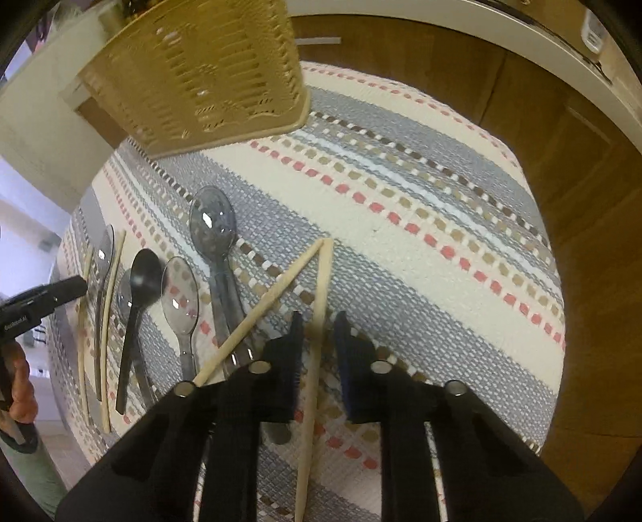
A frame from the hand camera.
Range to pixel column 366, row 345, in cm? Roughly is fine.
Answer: I'd say 9 centimetres.
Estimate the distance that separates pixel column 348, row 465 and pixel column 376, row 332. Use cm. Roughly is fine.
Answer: 8 centimetres or so.
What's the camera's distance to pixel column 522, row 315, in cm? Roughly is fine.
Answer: Looks like 11 centimetres.
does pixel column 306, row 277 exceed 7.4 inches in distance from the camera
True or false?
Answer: False.
